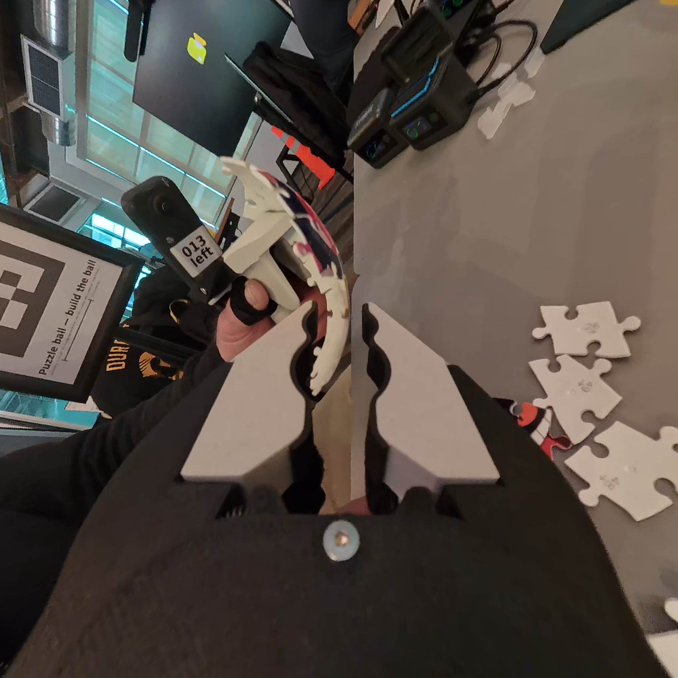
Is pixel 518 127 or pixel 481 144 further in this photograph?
pixel 481 144

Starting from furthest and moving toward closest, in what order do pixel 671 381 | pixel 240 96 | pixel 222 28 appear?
pixel 240 96 > pixel 222 28 > pixel 671 381

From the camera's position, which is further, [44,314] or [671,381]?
[44,314]

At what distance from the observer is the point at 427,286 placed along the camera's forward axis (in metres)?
0.244

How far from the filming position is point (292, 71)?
1412mm

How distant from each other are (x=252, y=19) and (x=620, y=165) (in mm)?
3444

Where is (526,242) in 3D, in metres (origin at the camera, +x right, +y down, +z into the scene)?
(0.115, -0.059, 0.182)

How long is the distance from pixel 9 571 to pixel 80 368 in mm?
284

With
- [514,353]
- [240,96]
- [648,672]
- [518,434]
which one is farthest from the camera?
[240,96]

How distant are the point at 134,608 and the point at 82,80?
19.019 ft

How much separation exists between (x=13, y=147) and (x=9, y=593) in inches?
213.74

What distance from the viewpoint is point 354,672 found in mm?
38

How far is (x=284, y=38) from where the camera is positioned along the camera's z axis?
2.723 meters

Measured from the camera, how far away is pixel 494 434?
73 mm

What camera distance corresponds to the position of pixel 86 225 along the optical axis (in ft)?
16.059

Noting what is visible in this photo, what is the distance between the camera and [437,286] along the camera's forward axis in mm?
234

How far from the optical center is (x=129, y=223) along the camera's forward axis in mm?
4770

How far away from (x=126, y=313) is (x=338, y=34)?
1743mm

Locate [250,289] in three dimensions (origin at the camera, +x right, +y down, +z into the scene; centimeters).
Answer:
(-6.0, -3.4, 20.3)

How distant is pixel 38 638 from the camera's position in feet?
0.143

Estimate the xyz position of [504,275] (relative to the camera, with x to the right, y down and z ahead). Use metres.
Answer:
(0.104, -0.040, 0.185)

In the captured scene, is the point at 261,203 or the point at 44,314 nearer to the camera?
the point at 261,203

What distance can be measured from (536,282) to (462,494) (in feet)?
0.495
